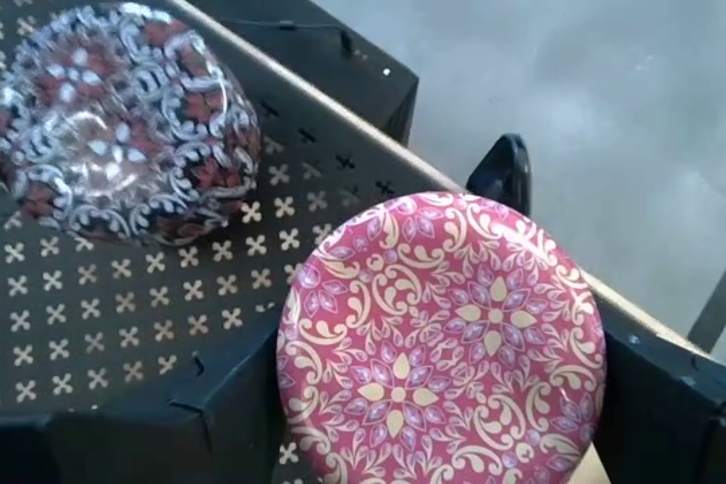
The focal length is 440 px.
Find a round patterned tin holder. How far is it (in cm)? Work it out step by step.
Position in the image: (442, 342)
Opposite edges: (279, 336), (603, 339)
Span in the image = √((603 - 279)² + (339 - 336)²) = 324 px
Actual span ≈ 6.0 cm
Distance from the camera = focal length × actual span / span in the image = 440 × 6.0 / 324 = 8.1 cm
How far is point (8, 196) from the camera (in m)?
0.278
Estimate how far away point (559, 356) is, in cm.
7.9
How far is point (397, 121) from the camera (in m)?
0.667
